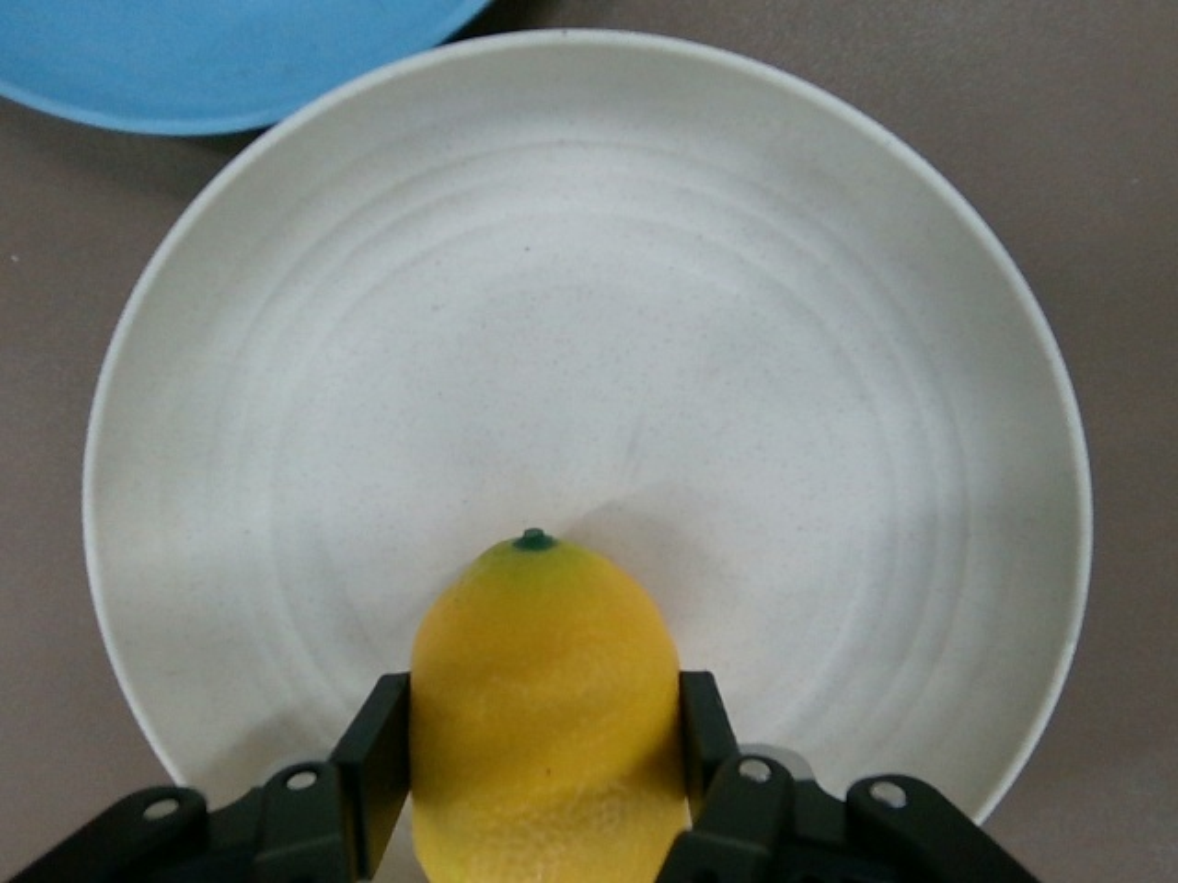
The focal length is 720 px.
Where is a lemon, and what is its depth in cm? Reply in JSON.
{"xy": [540, 710], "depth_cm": 12.8}
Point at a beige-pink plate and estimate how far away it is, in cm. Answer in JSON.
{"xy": [737, 368], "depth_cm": 16.9}
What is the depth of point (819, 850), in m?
0.103
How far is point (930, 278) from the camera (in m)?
0.146
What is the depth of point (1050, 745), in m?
0.193
